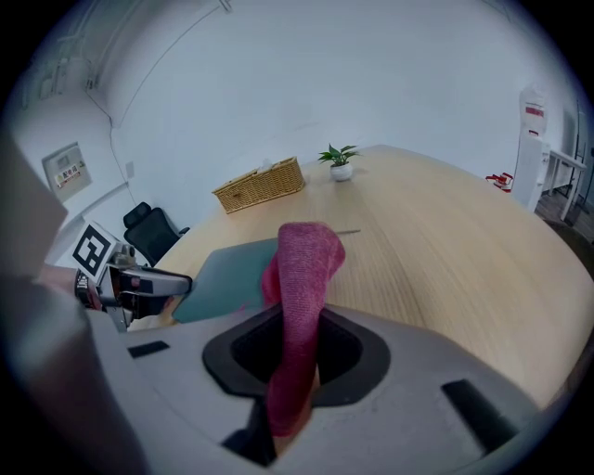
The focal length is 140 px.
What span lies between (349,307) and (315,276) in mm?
55

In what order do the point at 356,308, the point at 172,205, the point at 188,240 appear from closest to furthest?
the point at 356,308 < the point at 188,240 < the point at 172,205

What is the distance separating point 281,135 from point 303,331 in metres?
0.971

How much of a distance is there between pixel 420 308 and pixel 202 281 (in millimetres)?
291

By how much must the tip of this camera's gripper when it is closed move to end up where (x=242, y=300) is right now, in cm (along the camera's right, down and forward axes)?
(-5.9, 2.6, 4.0)

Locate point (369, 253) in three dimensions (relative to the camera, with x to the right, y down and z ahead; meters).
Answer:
(0.084, 0.026, 0.154)

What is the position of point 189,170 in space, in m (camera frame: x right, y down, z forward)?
(-0.942, -0.536, 0.965)

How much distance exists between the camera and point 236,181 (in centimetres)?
40.9

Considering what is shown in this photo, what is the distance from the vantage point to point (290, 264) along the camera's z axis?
0.321 ft

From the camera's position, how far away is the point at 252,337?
61mm

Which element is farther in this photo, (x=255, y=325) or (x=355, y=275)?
(x=355, y=275)

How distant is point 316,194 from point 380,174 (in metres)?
0.183

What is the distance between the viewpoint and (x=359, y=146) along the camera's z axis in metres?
0.734

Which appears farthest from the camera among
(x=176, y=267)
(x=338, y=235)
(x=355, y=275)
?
(x=176, y=267)

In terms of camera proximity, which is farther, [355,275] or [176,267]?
[176,267]

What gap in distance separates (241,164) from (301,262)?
1048 millimetres

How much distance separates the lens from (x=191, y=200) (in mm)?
1152

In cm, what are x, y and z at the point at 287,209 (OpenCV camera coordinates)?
(-2.8, -5.6, 33.5)

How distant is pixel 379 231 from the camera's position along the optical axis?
17.6 centimetres

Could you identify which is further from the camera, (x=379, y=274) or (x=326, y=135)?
(x=326, y=135)

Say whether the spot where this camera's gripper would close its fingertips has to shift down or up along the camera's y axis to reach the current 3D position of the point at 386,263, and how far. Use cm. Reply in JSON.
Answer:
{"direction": "up", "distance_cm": 1.9}

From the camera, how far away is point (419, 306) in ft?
0.292

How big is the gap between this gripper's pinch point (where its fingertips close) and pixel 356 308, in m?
0.062

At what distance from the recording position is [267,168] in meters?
0.395

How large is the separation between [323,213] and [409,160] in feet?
1.264

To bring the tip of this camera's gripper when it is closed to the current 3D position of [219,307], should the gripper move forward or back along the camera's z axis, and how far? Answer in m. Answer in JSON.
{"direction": "forward", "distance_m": 0.041}

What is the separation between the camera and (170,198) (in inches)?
45.36
